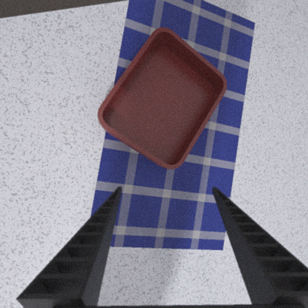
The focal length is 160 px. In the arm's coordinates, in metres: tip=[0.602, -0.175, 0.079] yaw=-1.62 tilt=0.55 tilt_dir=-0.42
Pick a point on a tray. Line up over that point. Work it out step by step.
Tray: at (163, 99)
Spot straight below the gripper: (145, 173)
Offset right in the image ~ 0.026 m
Offset up in the image ~ 0.109 m
Image right, in the arm's axes = (cos(yaw), sin(yaw)) = (cos(-1.62), sin(-1.62)) = (-0.049, -0.999)
Image up, in the arm's axes = (-sin(yaw), cos(yaw)) = (0.999, -0.049)
Move = offset right * image right + offset up * image up = 0.026 * (-0.049, -0.999) + 0.109 * (0.999, -0.049) = (0.108, -0.031) m
Goal = tip + move = (0.602, -0.175) + (0.108, -0.031) = (0.710, -0.206) m
Length of the move = sqrt(0.108**2 + (-0.031)**2) = 0.112 m
Lined up to begin with (within 0.02 m)? 0.112 >= 0.02, so no
